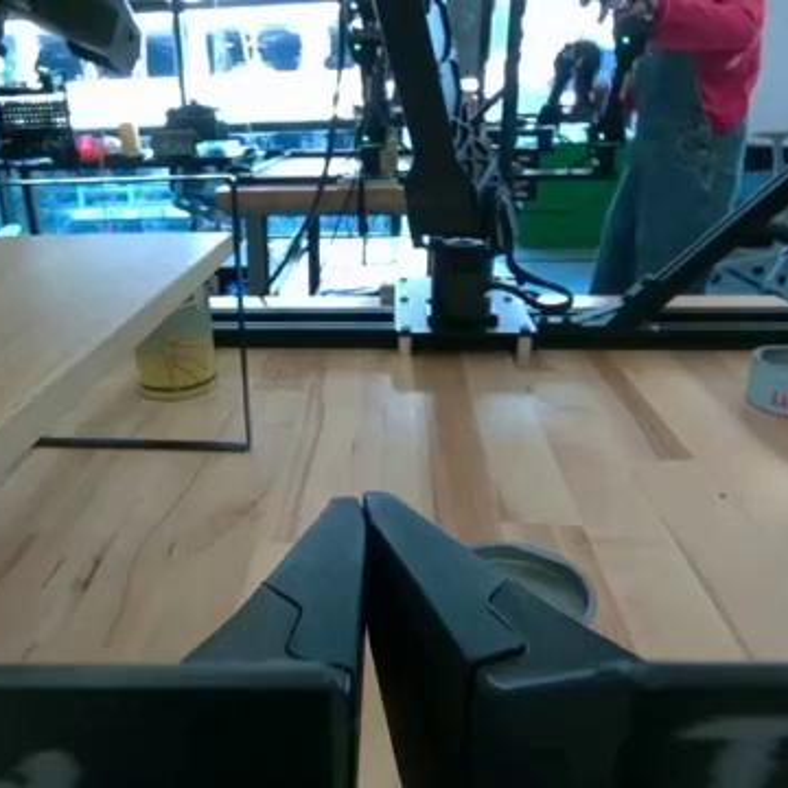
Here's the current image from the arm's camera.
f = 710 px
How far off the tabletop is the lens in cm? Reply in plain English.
It's 22.1 cm up.
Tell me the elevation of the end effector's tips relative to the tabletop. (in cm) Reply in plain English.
The tips are 16.0 cm up.
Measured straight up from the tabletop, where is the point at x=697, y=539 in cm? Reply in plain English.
It's 0.0 cm up.
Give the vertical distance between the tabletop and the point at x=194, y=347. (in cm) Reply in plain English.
It's 3.9 cm up.
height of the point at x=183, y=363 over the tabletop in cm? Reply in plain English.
It's 2.7 cm up.
